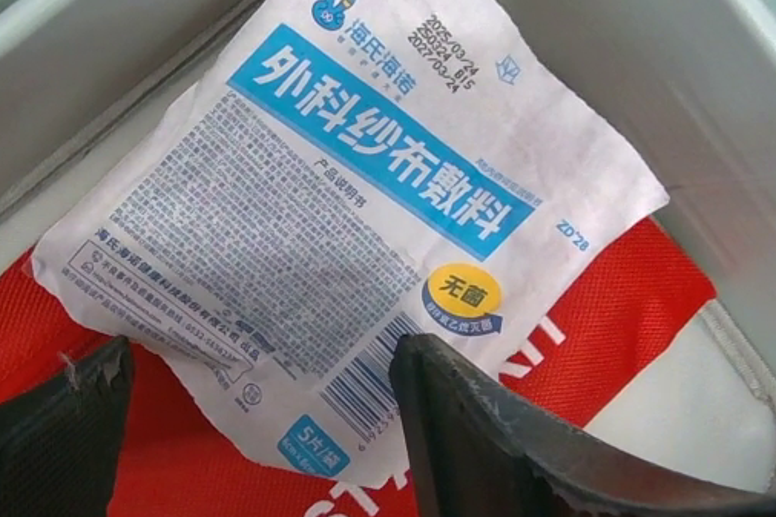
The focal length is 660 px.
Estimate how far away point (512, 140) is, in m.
0.14
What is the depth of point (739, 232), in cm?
15.8
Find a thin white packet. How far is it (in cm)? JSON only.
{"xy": [376, 190], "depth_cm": 14.0}
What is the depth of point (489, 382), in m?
0.12
